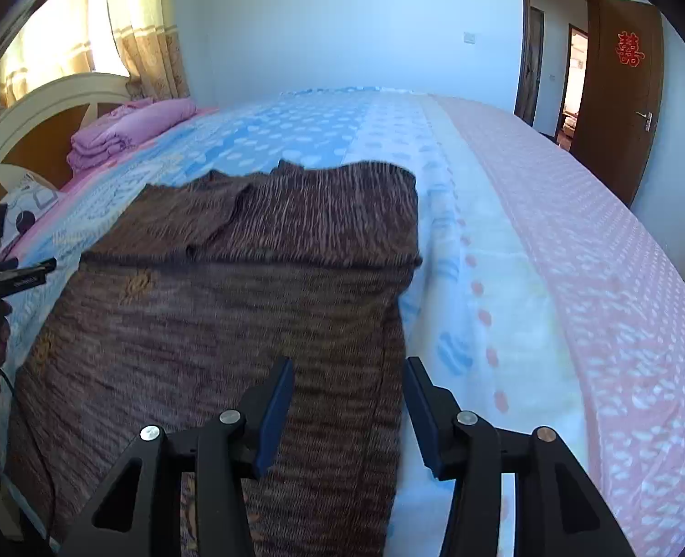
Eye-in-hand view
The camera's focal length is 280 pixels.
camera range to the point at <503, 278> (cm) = 21.1
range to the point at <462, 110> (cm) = 74.0
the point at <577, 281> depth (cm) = 20.2
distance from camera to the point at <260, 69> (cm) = 172.9
